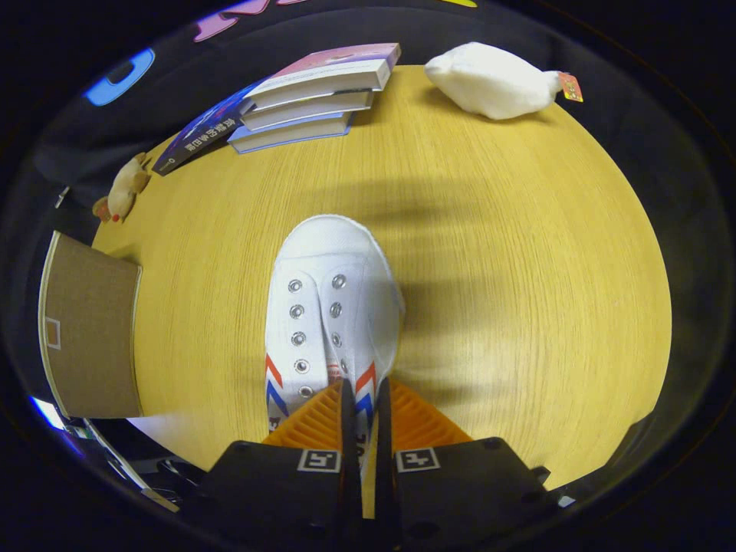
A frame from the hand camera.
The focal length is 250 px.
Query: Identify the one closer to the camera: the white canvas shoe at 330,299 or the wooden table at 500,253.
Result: The white canvas shoe is in front.
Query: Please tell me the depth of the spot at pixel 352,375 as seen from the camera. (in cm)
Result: Depth: 12.9 centimetres.
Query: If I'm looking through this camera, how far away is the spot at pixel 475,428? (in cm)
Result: 13.5 centimetres from the camera.
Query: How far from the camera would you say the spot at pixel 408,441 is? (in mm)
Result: Around 77 millimetres.
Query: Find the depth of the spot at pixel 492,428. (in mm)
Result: Roughly 132 millimetres.
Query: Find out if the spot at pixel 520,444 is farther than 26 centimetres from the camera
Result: no
